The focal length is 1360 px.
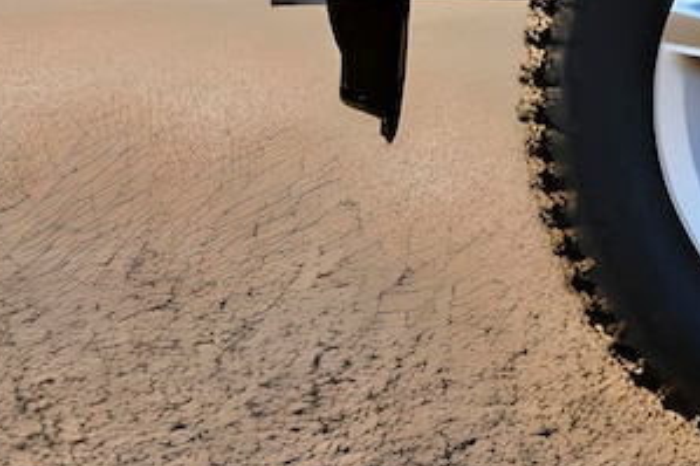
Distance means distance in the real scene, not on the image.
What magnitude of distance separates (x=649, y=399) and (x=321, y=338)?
2.15ft

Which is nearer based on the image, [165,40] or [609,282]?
[609,282]

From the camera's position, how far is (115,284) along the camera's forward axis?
118 inches

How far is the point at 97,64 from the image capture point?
596 centimetres

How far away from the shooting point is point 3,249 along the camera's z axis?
3.23 m

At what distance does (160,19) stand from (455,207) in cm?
523

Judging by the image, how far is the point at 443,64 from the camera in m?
6.04

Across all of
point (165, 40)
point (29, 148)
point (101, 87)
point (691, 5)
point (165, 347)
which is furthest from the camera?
point (165, 40)

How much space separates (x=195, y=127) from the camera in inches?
173

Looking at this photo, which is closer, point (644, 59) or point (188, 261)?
point (644, 59)

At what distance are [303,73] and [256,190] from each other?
6.84ft

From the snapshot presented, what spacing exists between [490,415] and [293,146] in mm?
1986

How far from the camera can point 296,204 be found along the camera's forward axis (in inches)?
139

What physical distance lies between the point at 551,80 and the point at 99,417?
93 cm

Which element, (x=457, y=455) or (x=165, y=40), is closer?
(x=457, y=455)

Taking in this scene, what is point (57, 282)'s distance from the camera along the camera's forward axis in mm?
3002

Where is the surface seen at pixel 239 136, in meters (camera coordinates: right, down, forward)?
(-0.34, -0.30, 4.27)

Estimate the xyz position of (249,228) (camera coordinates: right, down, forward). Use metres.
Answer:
(-0.25, -0.01, 3.35)

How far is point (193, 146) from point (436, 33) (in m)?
3.39

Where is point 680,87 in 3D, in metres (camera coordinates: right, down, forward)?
(0.49, -0.21, 2.00)

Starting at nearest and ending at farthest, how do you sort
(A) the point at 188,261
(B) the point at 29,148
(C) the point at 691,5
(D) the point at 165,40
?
(C) the point at 691,5, (A) the point at 188,261, (B) the point at 29,148, (D) the point at 165,40

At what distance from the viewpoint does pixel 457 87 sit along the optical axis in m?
5.38

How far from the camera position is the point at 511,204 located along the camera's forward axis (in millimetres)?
3502
